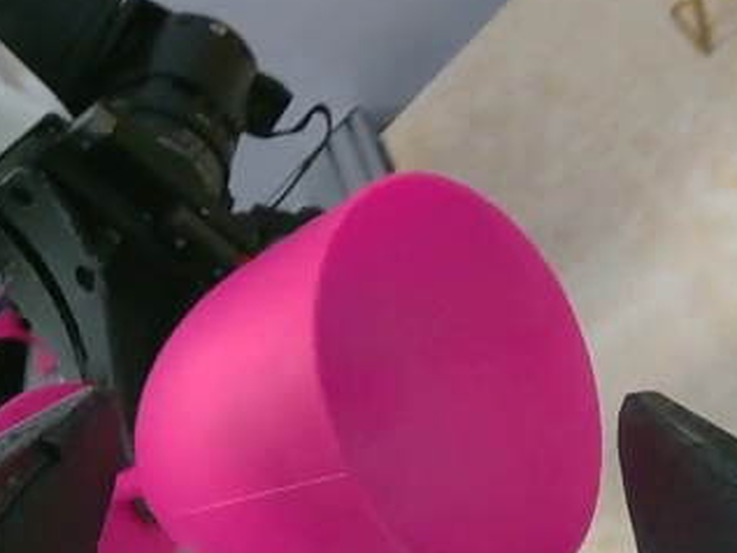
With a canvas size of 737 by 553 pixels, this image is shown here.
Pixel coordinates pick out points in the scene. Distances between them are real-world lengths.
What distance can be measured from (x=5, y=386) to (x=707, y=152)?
1355 millimetres

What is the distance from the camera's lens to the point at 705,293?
485 mm

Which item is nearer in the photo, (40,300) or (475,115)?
(40,300)

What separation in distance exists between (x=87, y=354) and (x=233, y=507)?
0.485 ft

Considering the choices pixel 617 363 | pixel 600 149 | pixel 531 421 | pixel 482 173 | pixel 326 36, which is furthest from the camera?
pixel 326 36

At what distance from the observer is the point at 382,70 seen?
0.854 metres

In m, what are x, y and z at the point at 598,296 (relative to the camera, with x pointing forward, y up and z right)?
(0.542, -0.012, 0.138)

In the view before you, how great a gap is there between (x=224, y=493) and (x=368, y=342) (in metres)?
0.038

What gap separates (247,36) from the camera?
81.2 cm

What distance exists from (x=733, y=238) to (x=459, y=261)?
349 mm

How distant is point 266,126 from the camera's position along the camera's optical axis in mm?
418

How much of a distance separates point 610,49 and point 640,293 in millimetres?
209

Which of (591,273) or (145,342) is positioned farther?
(591,273)

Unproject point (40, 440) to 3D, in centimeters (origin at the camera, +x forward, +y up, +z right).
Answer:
(11.3, -2.0, -4.0)

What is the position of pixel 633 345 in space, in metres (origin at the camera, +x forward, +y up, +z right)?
(0.506, -0.038, 0.149)

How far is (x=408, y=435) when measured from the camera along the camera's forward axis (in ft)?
0.554

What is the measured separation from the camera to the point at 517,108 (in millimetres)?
690

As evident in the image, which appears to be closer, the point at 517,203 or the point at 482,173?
the point at 517,203

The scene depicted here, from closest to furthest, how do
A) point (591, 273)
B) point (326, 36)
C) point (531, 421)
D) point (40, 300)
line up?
point (531, 421)
point (40, 300)
point (591, 273)
point (326, 36)

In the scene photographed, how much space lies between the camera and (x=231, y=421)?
0.536ft

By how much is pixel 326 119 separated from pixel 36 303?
597mm

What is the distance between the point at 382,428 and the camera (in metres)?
0.164

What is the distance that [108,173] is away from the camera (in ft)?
1.014
